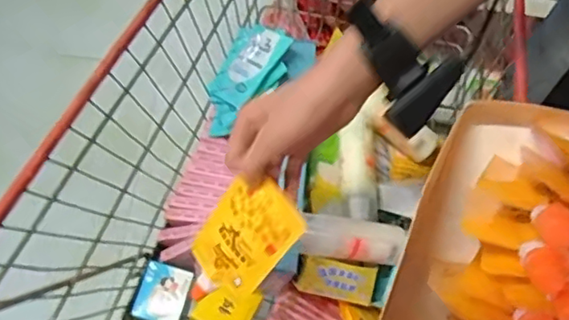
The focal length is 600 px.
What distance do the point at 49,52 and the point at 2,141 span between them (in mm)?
334

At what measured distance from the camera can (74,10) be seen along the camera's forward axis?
2.03m

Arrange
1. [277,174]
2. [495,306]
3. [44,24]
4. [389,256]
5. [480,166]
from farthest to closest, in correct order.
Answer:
[44,24], [389,256], [277,174], [480,166], [495,306]

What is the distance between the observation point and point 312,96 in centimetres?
43.9

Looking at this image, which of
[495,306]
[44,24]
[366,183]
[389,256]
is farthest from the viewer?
[44,24]

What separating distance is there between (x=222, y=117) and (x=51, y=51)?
1459 millimetres

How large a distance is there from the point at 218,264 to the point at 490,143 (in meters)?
0.26

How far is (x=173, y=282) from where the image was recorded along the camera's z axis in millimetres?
741

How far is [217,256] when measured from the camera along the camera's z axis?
510mm

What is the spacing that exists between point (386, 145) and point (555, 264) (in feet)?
1.97

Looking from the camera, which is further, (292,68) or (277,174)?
(292,68)

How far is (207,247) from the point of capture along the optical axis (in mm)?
518

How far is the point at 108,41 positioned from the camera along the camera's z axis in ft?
7.20

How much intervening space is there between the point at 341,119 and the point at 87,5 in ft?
5.99

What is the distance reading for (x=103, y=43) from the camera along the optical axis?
2.21 meters

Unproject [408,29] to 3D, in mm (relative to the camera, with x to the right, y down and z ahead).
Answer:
(91, -95, 437)

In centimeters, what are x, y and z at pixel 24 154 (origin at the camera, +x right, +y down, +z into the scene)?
(-89.8, -1.8, 206.4)

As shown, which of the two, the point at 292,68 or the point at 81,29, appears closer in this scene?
the point at 292,68

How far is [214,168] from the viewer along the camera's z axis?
2.554 ft

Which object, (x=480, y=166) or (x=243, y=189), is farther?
(x=243, y=189)

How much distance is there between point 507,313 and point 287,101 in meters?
0.24

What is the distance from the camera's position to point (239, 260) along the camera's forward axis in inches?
19.54

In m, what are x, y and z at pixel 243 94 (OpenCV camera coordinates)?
(-0.051, -0.083, 0.753)
